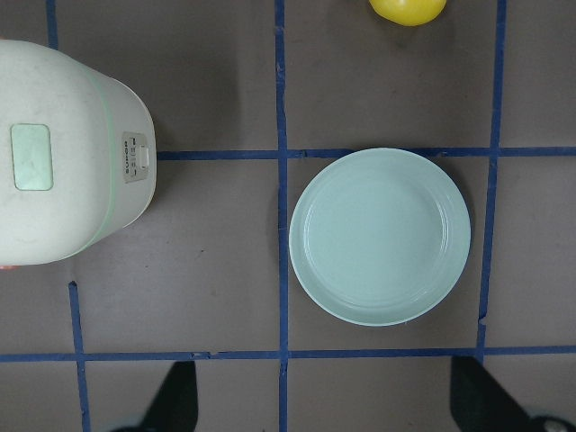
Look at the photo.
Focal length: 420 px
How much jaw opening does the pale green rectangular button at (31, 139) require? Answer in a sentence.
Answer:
The pale green rectangular button at (31, 139) measures 1.0 inches across.
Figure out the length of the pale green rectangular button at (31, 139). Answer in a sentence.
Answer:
The true length of the pale green rectangular button at (31, 139), not its pixel size, is 1.8 inches.
